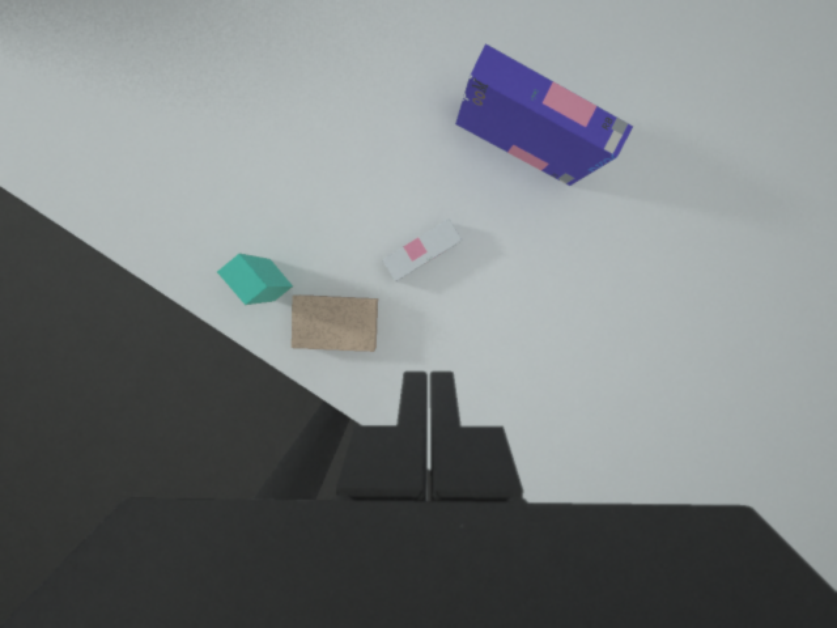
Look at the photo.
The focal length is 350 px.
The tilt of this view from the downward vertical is 5 degrees.
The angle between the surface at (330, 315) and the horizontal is 0 degrees.
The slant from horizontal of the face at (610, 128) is 0 degrees.
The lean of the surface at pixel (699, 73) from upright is 90 degrees.
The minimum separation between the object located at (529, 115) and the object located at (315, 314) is 9.4 inches.
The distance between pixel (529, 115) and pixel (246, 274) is 13.0 inches.
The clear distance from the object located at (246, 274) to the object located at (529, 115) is 11.4 inches.
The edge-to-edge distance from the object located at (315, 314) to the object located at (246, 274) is 0.5 inches.
